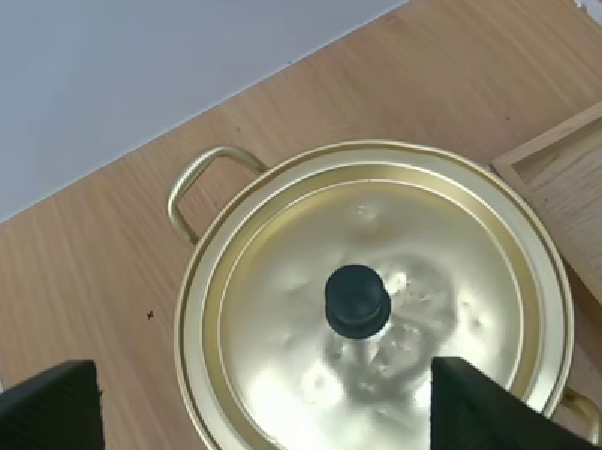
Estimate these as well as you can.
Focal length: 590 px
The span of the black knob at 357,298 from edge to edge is 3 centimetres.
